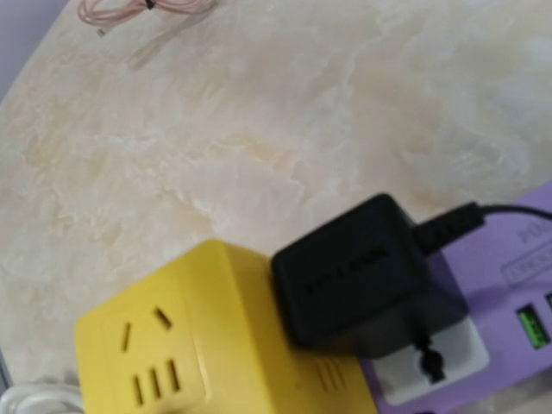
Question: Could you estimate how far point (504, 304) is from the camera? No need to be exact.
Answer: 5 inches

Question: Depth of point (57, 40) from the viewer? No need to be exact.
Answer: 19 inches

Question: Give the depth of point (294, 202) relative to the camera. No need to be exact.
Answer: 8 inches

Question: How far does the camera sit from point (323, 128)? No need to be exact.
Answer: 9 inches

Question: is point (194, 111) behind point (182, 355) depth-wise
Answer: Yes

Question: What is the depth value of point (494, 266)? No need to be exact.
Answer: 5 inches

